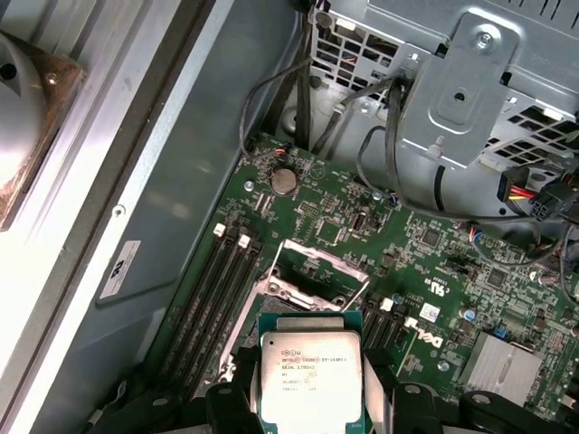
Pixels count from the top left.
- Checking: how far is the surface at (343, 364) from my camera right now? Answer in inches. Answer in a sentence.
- Judging by eye, the surface at (343, 364) is 5.9 in from the camera.
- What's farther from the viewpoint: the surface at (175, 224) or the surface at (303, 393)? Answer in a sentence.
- From the camera's viewpoint, the farther of the surface at (175, 224) and the surface at (303, 393) is the surface at (175, 224).
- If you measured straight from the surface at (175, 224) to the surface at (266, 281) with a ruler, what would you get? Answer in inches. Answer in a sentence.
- The surface at (266, 281) lies at a distance from the surface at (175, 224) of about 3.6 in.
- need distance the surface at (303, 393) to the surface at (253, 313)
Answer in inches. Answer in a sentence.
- Measured point to point, the surface at (303, 393) and the surface at (253, 313) are 5.4 in apart.
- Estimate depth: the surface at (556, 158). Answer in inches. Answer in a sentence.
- Seen from the camera, the surface at (556, 158) lies at a depth of 8.4 in.
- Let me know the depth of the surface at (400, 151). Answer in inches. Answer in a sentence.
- Seen from the camera, the surface at (400, 151) lies at a depth of 11.5 in.
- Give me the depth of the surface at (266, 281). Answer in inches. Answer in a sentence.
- The surface at (266, 281) lies at roughly 11.0 in from the camera.
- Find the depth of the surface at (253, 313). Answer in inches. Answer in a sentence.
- The z-distance from the camera to the surface at (253, 313) is 11.0 in.
